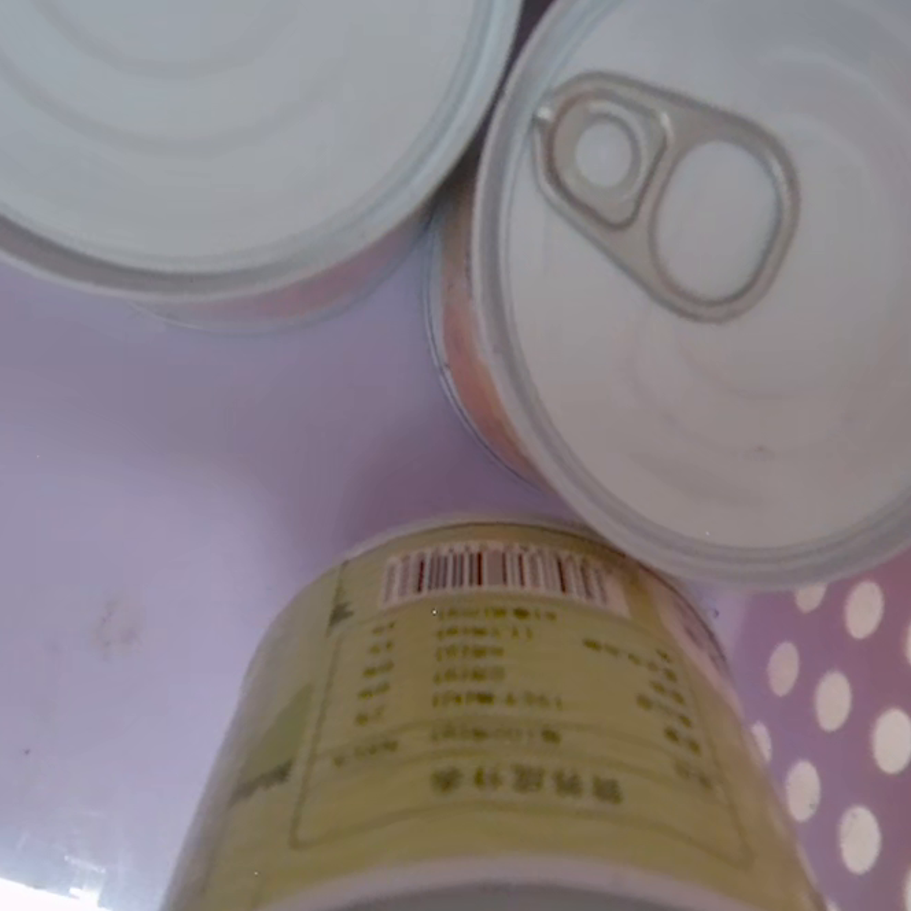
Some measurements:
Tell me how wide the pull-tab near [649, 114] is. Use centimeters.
About 2.1 cm.

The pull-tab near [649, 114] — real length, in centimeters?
About 3.2 cm.

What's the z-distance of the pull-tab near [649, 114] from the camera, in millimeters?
About 105 mm.

